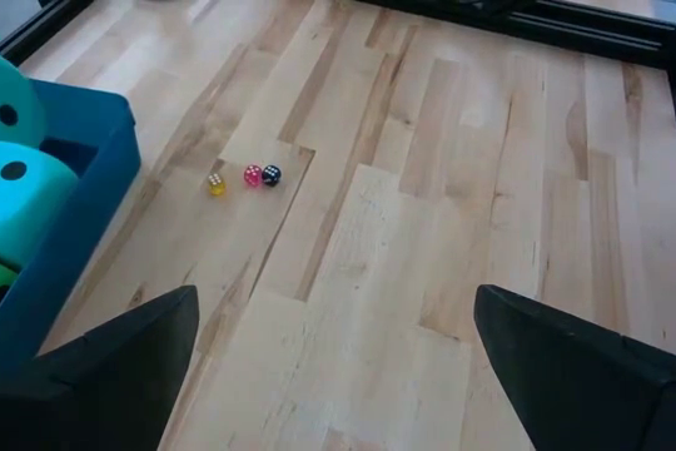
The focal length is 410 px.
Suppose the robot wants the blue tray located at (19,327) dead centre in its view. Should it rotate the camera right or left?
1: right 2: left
2
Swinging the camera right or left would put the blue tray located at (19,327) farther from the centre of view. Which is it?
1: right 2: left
1
